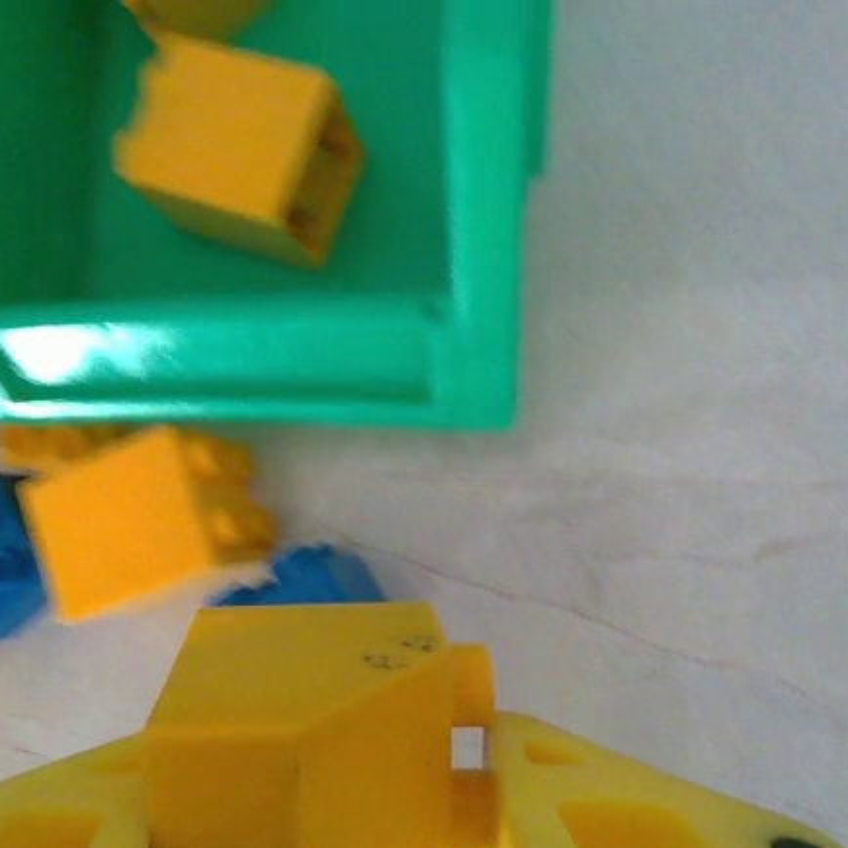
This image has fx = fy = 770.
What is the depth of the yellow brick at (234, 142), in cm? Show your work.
True size ≈ 5.0 cm
Endpoints: (136, 110), (355, 183)
Size in the image = √((355 - 136)² + (183 - 110)²) = 231 px
Depth = focal length × true size / size in the image = 770 × 5.0 / 231 = 16.7 cm
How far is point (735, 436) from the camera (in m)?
0.156
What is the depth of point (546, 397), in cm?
16.7
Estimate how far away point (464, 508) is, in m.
0.171
